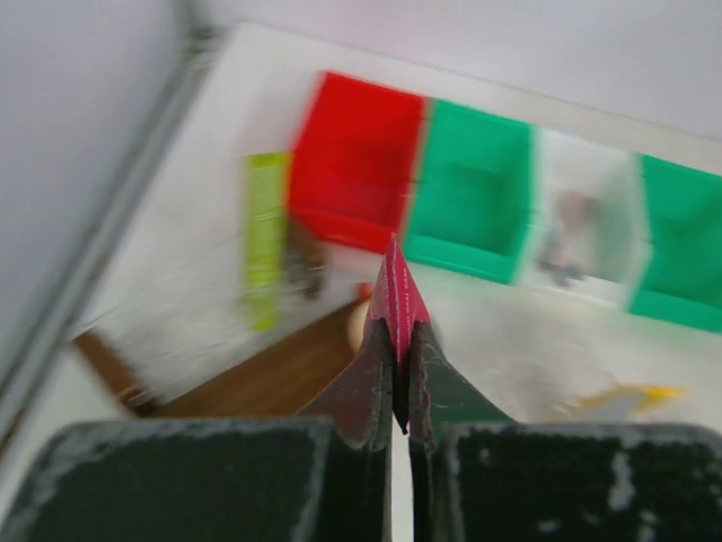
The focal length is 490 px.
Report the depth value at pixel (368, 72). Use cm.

approximately 64.0cm

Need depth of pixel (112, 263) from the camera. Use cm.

approximately 47.1cm

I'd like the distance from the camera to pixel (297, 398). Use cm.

approximately 40.0cm

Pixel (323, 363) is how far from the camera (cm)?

approximately 41.5cm

